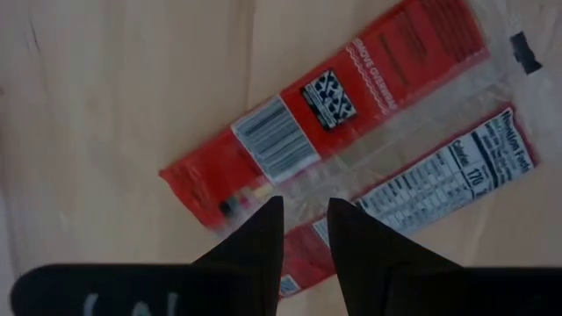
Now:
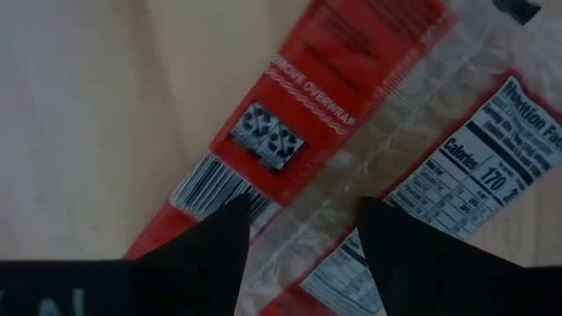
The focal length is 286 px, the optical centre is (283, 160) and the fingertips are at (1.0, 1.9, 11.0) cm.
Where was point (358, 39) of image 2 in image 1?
[419, 47]
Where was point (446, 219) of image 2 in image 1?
[435, 199]
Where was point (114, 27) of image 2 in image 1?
out of view
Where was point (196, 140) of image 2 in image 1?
[260, 86]
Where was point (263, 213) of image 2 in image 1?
[304, 161]
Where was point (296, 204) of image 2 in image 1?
[333, 159]
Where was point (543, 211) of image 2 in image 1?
[494, 213]
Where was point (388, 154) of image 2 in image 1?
[412, 139]
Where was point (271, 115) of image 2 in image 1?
[339, 84]
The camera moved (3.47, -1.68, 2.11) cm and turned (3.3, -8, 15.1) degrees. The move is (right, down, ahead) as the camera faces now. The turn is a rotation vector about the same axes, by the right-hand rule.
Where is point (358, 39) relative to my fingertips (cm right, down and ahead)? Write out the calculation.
Same point in image 1: (419, 47)
Lens distortion: small
Corrected for the turn = (419, 47) rotated by (-3.3, 8, -15.1) degrees = (432, 20)
Disparity in x = 432 - 358 = 74 px
Pixels from centre = 432 - 283 = 149 px
Depth = (focal length × move right - pixels from centre × move ahead) / disparity = (286 × 3.47 - 149 × 2.11) / 74 = (992.42 - 314.39) / 74 = 678.03 / 74 = 9.2 cm
Right of the camera = (x - centre x) × depth / focal length = (358 - 283) × 9.2 / 286 = 2.4 cm
Down from the camera = (y - centre y) × depth / focal length = (39 - 160) × 9.2 / 286 = -3.9 cm
Offset = (right, down, depth) - fingertips = (2.4, -3.9, 9.2) - (1.0, 1.9, 11.0) = (1.4, -5.8, -1.8) cm
If I closed now, would that point be between the fingertips? no
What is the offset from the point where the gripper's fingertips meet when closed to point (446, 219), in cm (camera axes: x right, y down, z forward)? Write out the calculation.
Same point in image 1: (435, 199)
Lens distortion: small
Corrected for the turn = (435, 199) rotated by (-3.3, 8, -15.1) degrees = (499, 169)
Disparity in x = 499 - 446 = 53 px
Pixels from centre = 499 - 283 = 216 px
Depth = (focal length × move right - pixels from centre × move ahead) / disparity = (286 × 3.47 - 216 × 2.11) / 53 = (992.42 - 455.76) / 53 = 536.66 / 53 = 10.1 cm
Right of the camera = (x - centre x) × depth / focal length = (446 - 283) × 10.1 / 286 = 5.8 cm
Down from the camera = (y - centre y) × depth / focal length = (219 - 160) × 10.1 / 286 = 2.1 cm
Offset = (right, down, depth) - fingertips = (5.8, 2.1, 10.1) - (1.0, 1.9, 11.0) = (4.8, 0.2, -0.9) cm
If I closed now, would that point be between the fingertips? maybe
